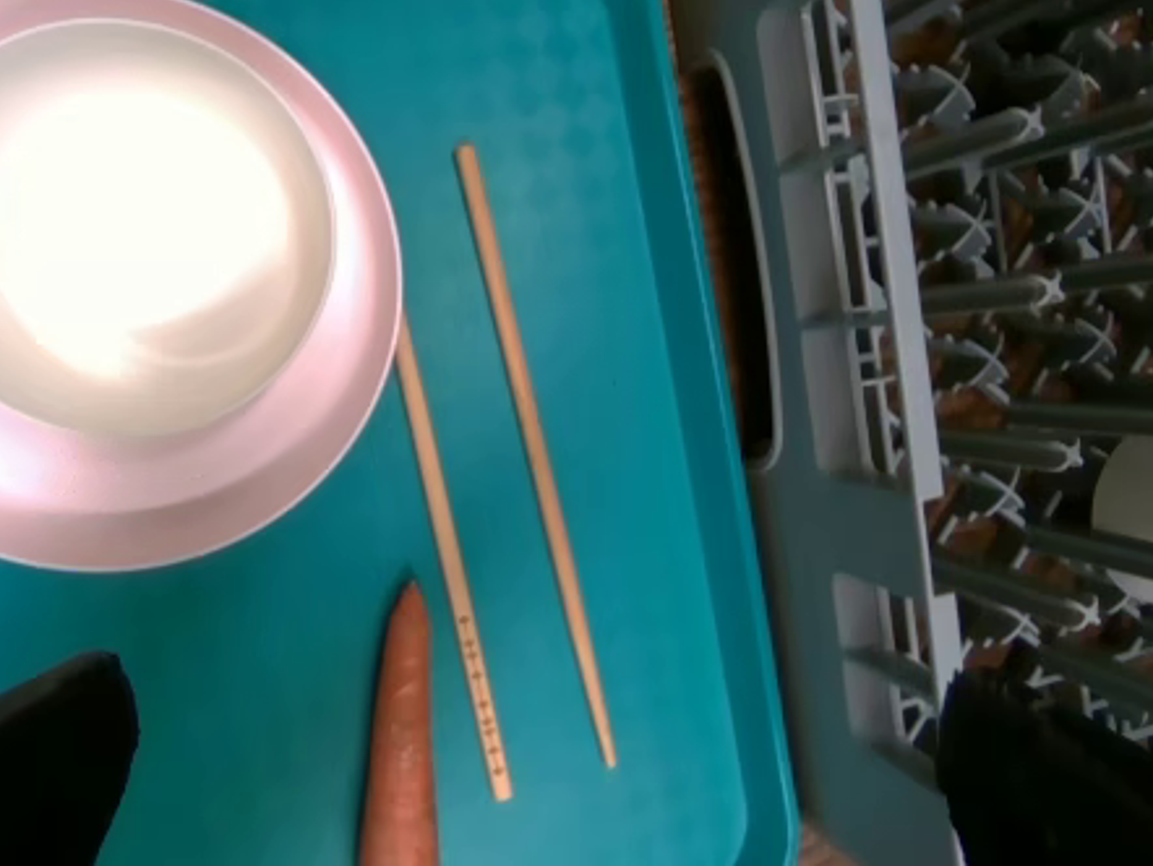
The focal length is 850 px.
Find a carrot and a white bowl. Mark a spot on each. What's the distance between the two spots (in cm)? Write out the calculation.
Carrot: pixel (400, 809), depth ~ 29.0 cm
White bowl: pixel (110, 212), depth ~ 28.2 cm
Difference across the image ~ 22.5 cm
Depth difference = 29.0 - 28.2 = 0.8 cm
Straight-line distance = sqrt(difference across the image**2 + depth difference**2) = sqrt(22.5**2 + 0.8**2) = 22.5 cm
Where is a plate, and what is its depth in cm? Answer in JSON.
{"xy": [48, 496], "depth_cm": 27.9}
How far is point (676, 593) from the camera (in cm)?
33.4
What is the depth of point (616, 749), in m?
0.330
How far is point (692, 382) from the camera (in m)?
0.325
